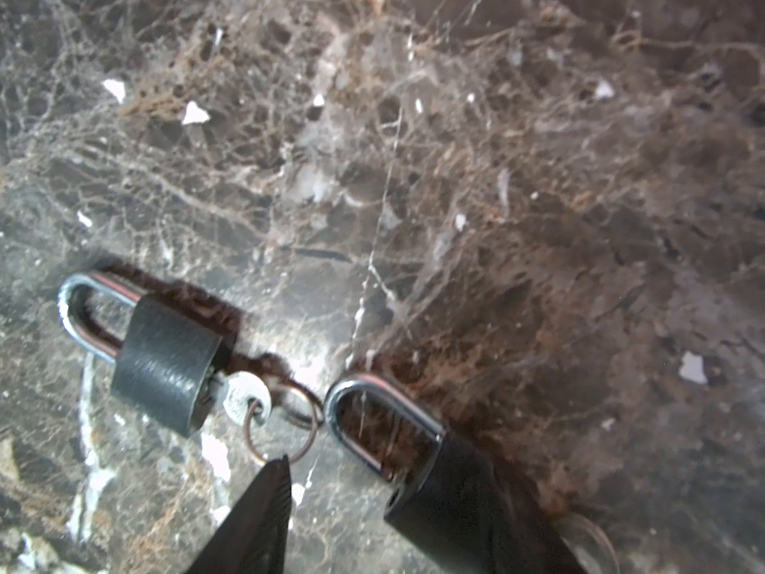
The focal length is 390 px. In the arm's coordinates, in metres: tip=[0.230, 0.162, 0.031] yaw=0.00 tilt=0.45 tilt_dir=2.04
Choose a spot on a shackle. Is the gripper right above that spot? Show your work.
Shackle: pixel (368, 383)
Spot straight below the gripper: (392, 436)
Error right in the image ≈ -0.006 m
Error up in the image ≈ 0.016 m
Image right, in the arm's axes = (cos(yaw), sin(yaw)) = (cos(0.00), sin(0.00)) = (1.000, 0.000)
Image up, in the arm's axes = (-sin(yaw), cos(yaw)) = (0.000, 1.000)
Move = error right · image right + error up · image up = -0.006 · (1.000, 0.000) + 0.016 · (0.000, 1.000) = (-0.006, 0.016) m
New position = tip + move = (0.230, 0.162) + (-0.006, 0.016) = (0.224, 0.178) m
Distance to move = √((-0.006)² + 0.016²) = 0.017 m
Lined up (within 0.02 m)? 0.017 < 0.02, so yes
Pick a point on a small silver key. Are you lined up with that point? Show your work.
Small silver key: pixel (247, 387)
Spot straight below the gripper: (392, 436)
Error right in the image ≈ -0.040 m
Error up in the image ≈ 0.013 m
Image right, in the arm's axes = (cos(yaw), sin(yaw)) = (cos(0.00), sin(0.00)) = (1.000, 0.000)
Image up, in the arm's axes = (-sin(yaw), cos(yaw)) = (0.000, 1.000)
Move = error right · image right + error up · image up = -0.040 · (1.000, 0.000) + 0.013 · (0.000, 1.000) = (-0.040, 0.013) m
New position = tip + move = (0.230, 0.162) + (-0.040, 0.013) = (0.190, 0.175) m
Distance to move = √((-0.040)² + 0.013²) = 0.042 m
Lined up (within 0.02 m)? 0.042 ≥ 0.02, so no
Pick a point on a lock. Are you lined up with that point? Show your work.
Lock: pixel (442, 502)
Spot straight below the gripper: (392, 436)
Error right in the image ≈ 0.016 m
Error up in the image ≈ -0.007 m
Image right, in the arm's axes = (cos(yaw), sin(yaw)) = (cos(0.00), sin(0.00)) = (1.000, 0.000)
Image up, in the arm's axes = (-sin(yaw), cos(yaw)) = (0.000, 1.000)
Move = error right · image right + error up · image up = 0.016 · (1.000, 0.000) + (-0.007) · (0.000, 1.000) = (0.016, -0.007) m
New position = tip + move = (0.230, 0.162) + (0.016, -0.007) = (0.246, 0.155) m
Distance to move = √(0.016² + (-0.007)²) = 0.017 m
Lined up (within 0.02 m)? 0.017 < 0.02, so yes
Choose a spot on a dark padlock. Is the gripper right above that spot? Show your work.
Dark padlock: pixel (169, 356)
Spot straight below the gripper: (392, 436)
Error right in the image ≈ -0.061 m
Error up in the image ≈ 0.022 m
Image right, in the arm's axes = (cos(yaw), sin(yaw)) = (cos(0.00), sin(0.00)) = (1.000, 0.000)
Image up, in the arm's axes = (-sin(yaw), cos(yaw)) = (0.000, 1.000)
Move = error right · image right + error up · image up = -0.061 · (1.000, 0.000) + 0.022 · (0.000, 1.000) = (-0.061, 0.022) m
New position = tip + move = (0.230, 0.162) + (-0.061, 0.022) = (0.169, 0.184) m
Distance to move = √((-0.061)² + 0.022²) = 0.065 m
Lined up (within 0.02 m)? 0.065 ≥ 0.02, so no
